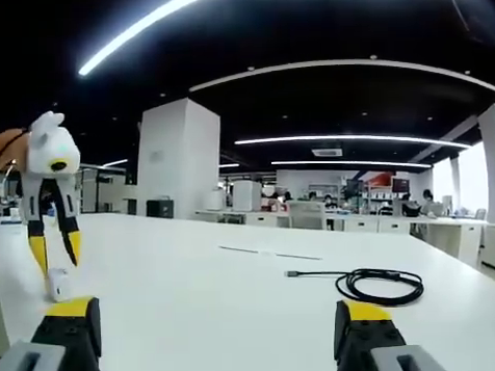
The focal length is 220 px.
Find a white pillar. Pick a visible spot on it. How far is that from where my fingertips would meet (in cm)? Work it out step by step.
Where the fingertips would meet: at (234, 297), depth ~ 12.8 cm
White pillar: at (178, 152), depth ~ 340.7 cm
Forward = object depth - fingertip depth = 340.7 - 12.8 = 327.9 cm
Right of the fingertips ~ -62.3 cm
Down from the fingertips ~ -95.3 cm
Distance = sqrt(forward**2 + right**2 + down**2) = sqrt(327.9**2 + (-62.3)**2 + (-95.3)**2) = 347.1 cm
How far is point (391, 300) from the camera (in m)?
0.220
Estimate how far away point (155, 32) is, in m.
1.880
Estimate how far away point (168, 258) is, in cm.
51.7
